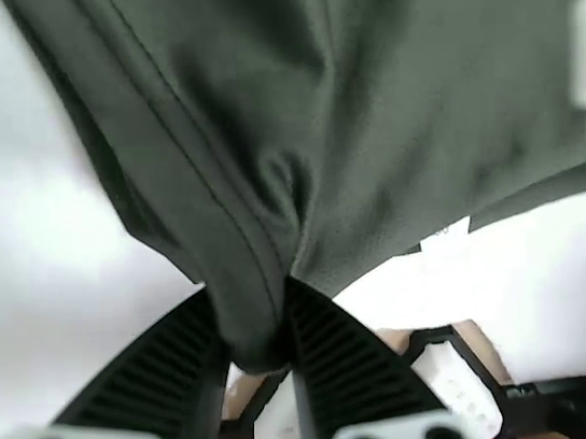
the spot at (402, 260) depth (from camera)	0.17m
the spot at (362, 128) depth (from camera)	0.14m
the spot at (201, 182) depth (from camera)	0.12m
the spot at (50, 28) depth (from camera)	0.12m
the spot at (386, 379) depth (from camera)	0.09m
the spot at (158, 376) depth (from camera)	0.09m
